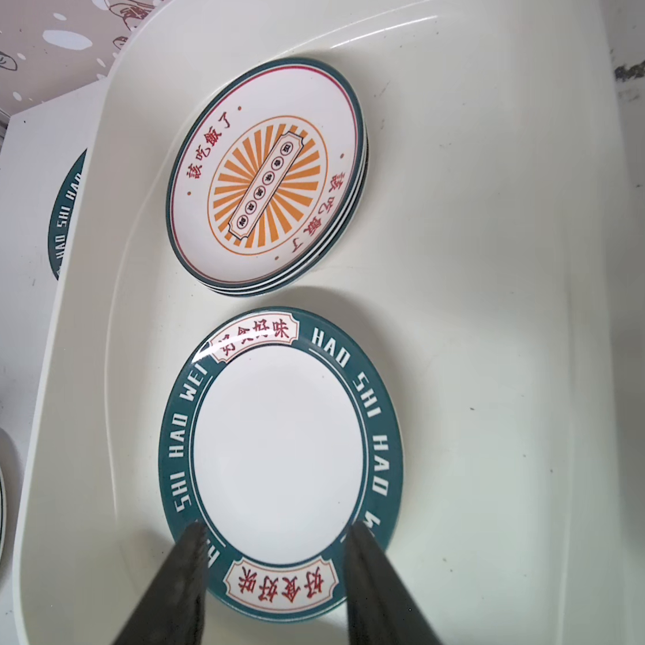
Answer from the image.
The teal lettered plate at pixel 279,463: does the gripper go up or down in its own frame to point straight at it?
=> down
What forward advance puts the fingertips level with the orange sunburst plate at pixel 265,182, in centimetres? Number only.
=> 26.1
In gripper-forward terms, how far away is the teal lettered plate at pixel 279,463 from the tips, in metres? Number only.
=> 0.129
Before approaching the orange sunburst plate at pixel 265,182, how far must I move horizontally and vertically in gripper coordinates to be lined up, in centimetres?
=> 0.4 to the left, 3.8 up
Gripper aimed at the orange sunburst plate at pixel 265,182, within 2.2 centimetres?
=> no
